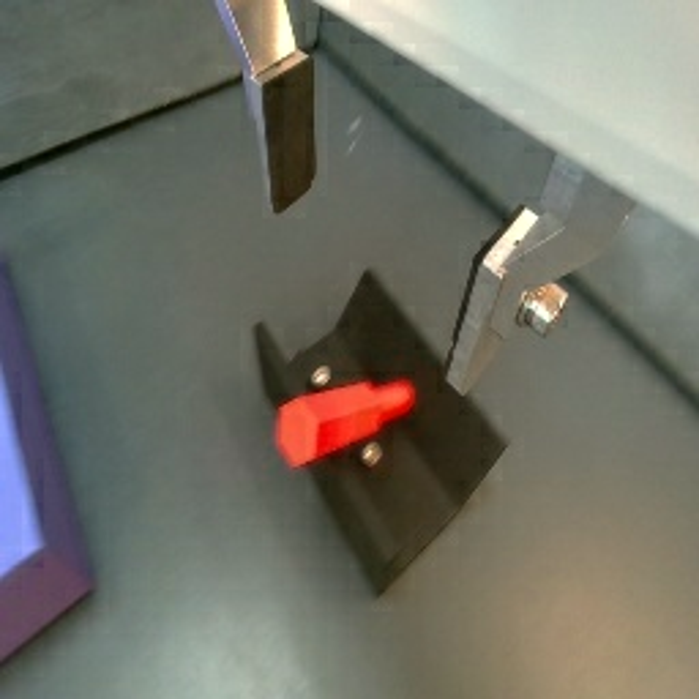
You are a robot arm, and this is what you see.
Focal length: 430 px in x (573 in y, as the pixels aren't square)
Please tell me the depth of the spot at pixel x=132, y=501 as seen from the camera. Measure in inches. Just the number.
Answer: 9.5
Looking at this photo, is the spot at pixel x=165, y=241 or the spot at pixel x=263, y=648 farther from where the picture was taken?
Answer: spot at pixel x=165, y=241
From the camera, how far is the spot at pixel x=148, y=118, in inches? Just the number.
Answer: 16.5
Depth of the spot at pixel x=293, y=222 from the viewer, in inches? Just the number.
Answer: 14.0
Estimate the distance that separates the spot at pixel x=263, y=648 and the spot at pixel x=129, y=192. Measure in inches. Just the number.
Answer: 11.9
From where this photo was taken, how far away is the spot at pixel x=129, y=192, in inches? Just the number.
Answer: 14.4
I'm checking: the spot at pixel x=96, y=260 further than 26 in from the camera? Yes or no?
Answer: no
